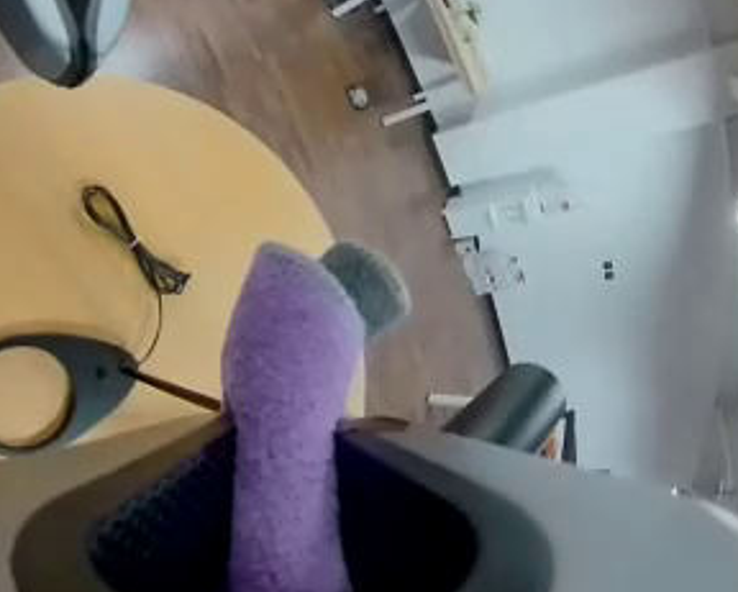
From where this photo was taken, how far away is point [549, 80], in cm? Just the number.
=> 289.5
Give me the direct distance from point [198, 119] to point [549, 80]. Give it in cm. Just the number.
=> 332.4
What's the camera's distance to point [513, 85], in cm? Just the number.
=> 303.1
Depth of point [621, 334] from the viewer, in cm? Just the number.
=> 405.4
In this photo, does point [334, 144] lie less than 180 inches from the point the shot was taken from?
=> Yes
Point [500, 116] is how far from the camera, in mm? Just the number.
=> 3087
